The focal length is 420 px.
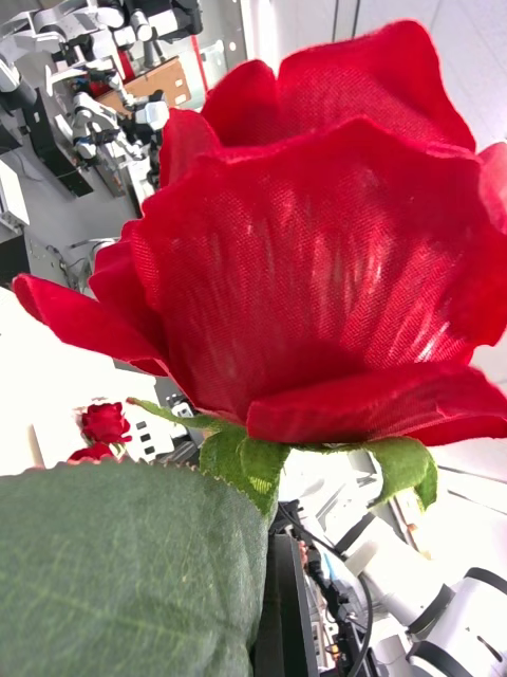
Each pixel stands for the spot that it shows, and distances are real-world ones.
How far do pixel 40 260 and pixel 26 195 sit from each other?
0.767 metres

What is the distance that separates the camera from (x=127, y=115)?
356.2 cm

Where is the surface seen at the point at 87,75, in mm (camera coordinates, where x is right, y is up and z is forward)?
(-1523, 2442, 3800)

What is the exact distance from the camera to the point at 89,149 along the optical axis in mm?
3559

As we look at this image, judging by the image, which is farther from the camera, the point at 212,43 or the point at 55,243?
the point at 212,43

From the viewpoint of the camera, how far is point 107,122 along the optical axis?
11.024ft

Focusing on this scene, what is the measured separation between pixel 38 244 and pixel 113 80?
81.50 inches

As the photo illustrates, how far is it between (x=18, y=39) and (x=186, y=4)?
873 millimetres

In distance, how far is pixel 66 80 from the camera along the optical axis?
4.136 meters

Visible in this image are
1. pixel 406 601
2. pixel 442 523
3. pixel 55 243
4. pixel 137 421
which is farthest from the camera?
pixel 442 523

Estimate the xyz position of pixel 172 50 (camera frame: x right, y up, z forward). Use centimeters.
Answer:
(-96.7, 355.0, 504.0)

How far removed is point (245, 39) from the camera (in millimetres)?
5374

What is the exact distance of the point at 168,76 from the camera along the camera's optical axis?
15.643 ft

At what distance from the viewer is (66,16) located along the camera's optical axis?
2.065m

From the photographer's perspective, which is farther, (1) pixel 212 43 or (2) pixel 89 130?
(1) pixel 212 43

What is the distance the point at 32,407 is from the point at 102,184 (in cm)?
468.8

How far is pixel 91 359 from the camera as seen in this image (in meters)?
0.852

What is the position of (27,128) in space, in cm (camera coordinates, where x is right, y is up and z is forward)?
(-163.5, 154.1, 300.0)

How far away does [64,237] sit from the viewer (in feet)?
10.036

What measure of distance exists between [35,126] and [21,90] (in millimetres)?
708

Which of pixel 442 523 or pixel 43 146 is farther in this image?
pixel 442 523

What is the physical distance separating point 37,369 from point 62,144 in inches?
131.70

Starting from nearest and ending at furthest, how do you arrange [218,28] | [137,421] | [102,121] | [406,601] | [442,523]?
[406,601], [137,421], [102,121], [442,523], [218,28]
